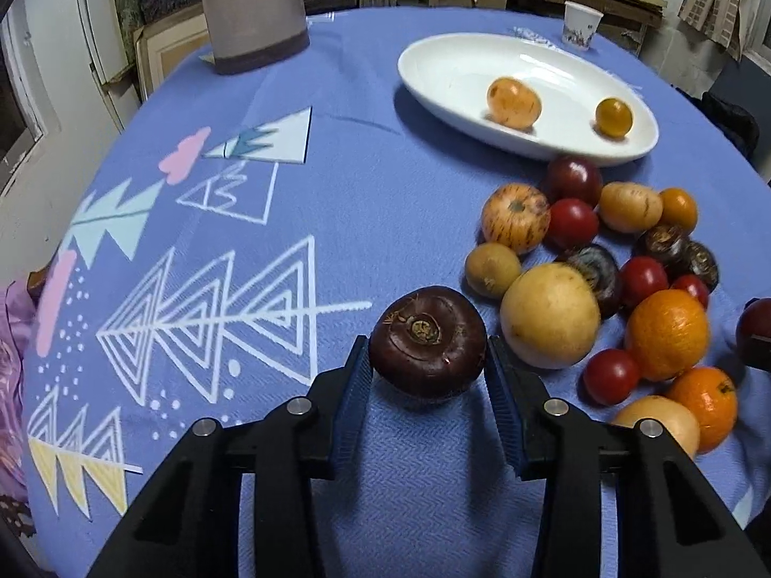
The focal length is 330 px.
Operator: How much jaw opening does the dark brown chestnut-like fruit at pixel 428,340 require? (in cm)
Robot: 4.1 cm
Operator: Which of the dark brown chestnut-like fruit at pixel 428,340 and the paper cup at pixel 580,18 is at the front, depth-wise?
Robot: The dark brown chestnut-like fruit
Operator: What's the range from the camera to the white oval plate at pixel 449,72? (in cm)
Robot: 30.7 cm
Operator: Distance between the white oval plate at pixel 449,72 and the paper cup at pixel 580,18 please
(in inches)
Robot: 13.6 in
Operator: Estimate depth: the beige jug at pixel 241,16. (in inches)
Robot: 11.6 in
